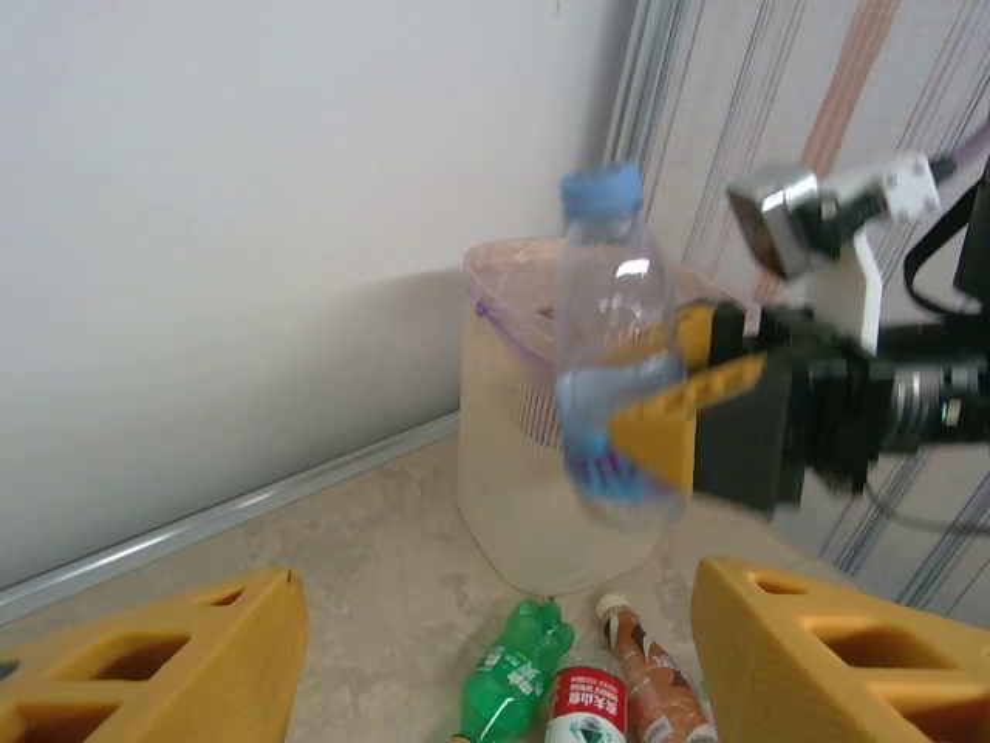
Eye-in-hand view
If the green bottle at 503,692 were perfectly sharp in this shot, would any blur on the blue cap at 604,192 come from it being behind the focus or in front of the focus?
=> In front of the focus
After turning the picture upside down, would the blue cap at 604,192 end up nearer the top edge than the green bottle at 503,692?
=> No
